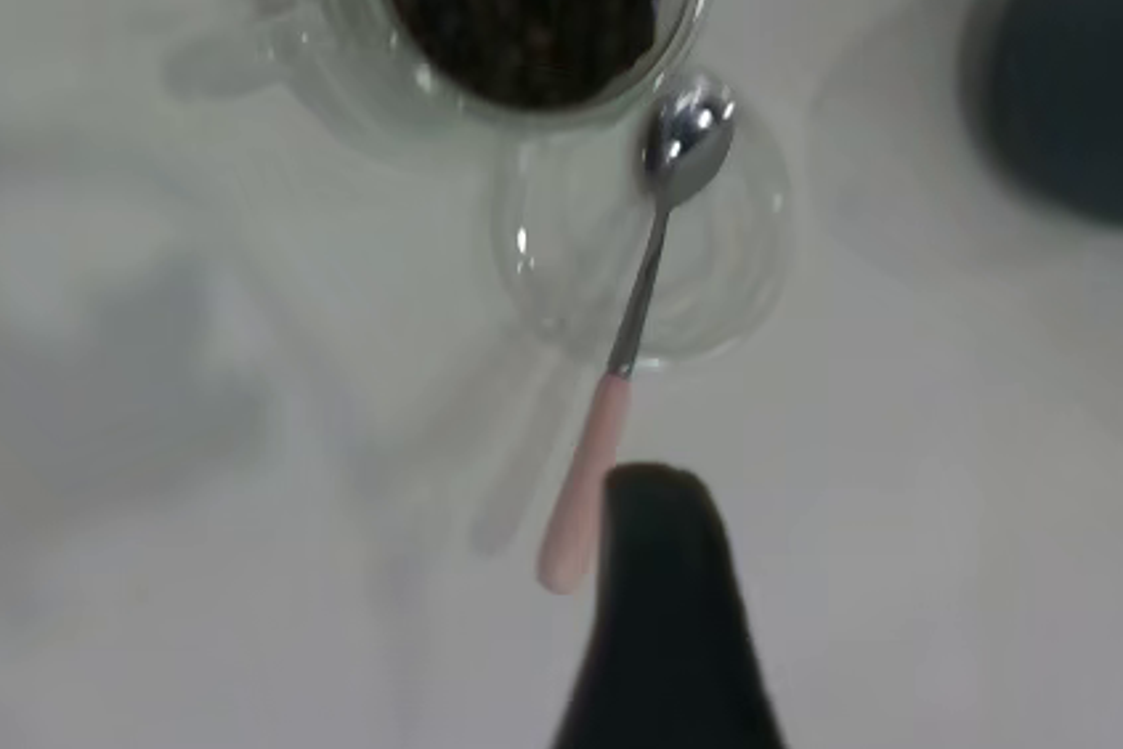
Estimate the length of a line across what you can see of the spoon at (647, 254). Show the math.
Real span ≈ 15.2 cm
Opposite edges: (539, 577), (709, 74)
Apparent span = √((709 − 539)² + (577 − 74)²) = 531 px
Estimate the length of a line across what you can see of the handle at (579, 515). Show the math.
Real span ≈ 6.3 cm
Opposite edges: (554, 592), (625, 377)
Apparent span = √((625 − 554)² + (592 − 377)²) = 226 px
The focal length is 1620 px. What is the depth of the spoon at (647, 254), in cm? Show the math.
Distance = focal length × real span / apparent span = 1620 × 15.2 / 531 = 46.4 cm
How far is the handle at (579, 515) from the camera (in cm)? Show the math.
Distance = focal length × real span / apparent span = 1620 × 6.3 / 226 = 45.2 cm
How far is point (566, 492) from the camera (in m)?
0.458
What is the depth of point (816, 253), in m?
0.481
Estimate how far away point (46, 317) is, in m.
0.424
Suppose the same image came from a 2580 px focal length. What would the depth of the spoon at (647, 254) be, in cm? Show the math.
Distance = focal length × real span / apparent span = 2580 × 15.2 / 531 = 73.9 cm
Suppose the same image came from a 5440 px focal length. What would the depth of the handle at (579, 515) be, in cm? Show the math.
Distance = focal length × real span / apparent span = 5440 × 6.3 / 226 = 151.6 cm
